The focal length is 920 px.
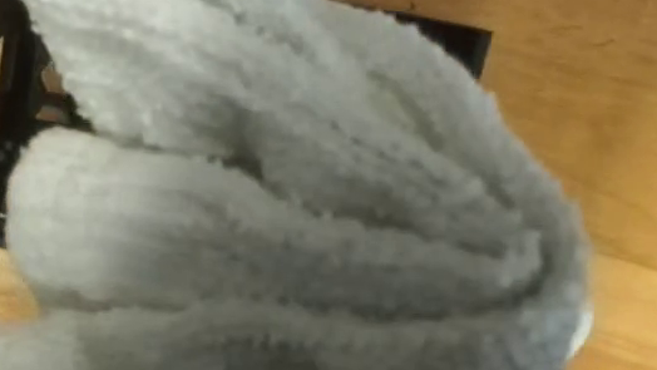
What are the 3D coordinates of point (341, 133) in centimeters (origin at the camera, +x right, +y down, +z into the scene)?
(0.2, -0.7, 13.7)

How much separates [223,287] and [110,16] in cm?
4.3

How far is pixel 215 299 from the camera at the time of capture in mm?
136

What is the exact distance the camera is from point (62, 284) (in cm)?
13.6

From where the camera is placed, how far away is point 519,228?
0.143 m

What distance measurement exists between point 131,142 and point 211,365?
3.7cm

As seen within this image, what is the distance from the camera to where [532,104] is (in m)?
0.388

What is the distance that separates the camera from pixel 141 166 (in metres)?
0.136

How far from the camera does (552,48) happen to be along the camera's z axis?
384 millimetres

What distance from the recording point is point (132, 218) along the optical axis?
5.28 inches

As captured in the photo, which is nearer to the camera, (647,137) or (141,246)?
(141,246)

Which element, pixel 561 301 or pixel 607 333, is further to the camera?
pixel 607 333

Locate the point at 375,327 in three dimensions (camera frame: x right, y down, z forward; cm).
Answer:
(0.6, 2.1, 13.5)

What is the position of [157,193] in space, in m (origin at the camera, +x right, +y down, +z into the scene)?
(-0.025, 0.001, 0.134)

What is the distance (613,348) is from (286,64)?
32.6 centimetres

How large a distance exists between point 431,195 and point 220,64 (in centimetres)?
3.6

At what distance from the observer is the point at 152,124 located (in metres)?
0.138

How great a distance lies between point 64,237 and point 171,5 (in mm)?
38

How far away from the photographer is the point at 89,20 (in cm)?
13.2

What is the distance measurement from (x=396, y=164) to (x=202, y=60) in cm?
3.2
